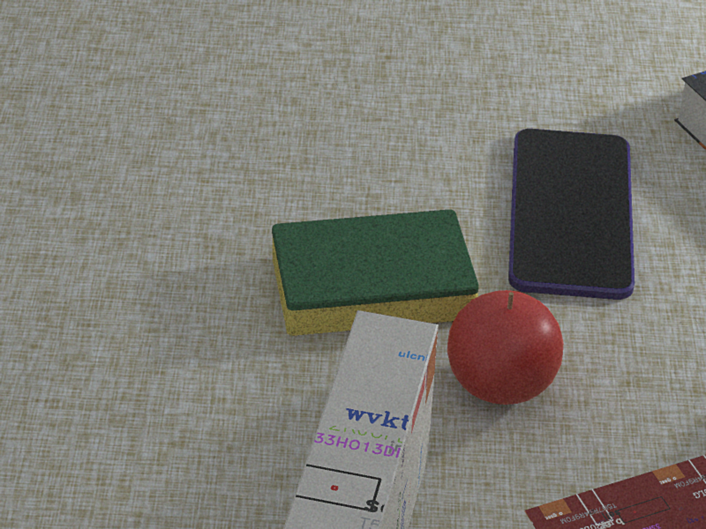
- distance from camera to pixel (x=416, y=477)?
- approx. 912 millimeters
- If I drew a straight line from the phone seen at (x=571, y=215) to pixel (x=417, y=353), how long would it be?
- approx. 249 millimeters
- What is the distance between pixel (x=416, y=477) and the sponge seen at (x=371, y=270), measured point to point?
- approx. 151 millimeters
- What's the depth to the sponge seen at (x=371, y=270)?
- approx. 1020 millimeters
